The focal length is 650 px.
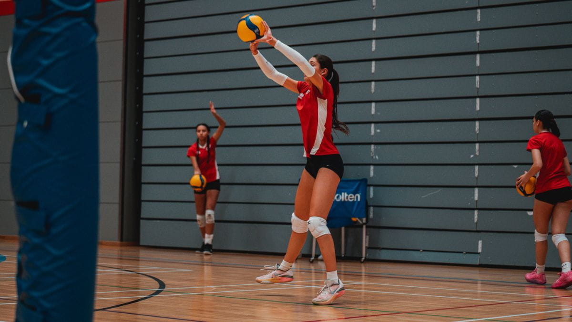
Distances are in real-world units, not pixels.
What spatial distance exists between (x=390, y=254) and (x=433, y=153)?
149 cm

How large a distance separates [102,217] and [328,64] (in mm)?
7308

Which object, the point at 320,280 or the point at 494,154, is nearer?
the point at 320,280

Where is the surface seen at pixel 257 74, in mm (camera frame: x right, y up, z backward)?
(-438, 1332, -10094)

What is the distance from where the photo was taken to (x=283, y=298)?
4.73 meters

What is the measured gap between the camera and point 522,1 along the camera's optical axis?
8250mm

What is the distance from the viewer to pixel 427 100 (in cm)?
880

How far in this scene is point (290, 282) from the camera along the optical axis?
5941mm

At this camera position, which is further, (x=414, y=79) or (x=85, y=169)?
(x=414, y=79)

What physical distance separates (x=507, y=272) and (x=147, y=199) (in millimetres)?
5928

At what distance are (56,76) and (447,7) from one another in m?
7.78

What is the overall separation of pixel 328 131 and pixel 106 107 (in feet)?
23.7

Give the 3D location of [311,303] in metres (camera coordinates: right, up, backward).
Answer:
(0.18, -0.98, -4.50)

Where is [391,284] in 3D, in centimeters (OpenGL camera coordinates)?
(95, -112, -592)

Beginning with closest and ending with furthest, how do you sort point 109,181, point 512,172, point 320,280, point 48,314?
point 48,314
point 320,280
point 512,172
point 109,181

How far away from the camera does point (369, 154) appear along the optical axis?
29.9ft

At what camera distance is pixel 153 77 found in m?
11.0

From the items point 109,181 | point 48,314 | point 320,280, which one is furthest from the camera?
point 109,181

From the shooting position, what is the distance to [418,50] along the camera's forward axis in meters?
8.86

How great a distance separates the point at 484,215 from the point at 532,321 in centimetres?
482

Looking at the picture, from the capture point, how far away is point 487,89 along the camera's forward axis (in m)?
8.42

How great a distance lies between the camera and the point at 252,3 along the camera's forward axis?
10.2 m

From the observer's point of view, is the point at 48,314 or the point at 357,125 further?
the point at 357,125
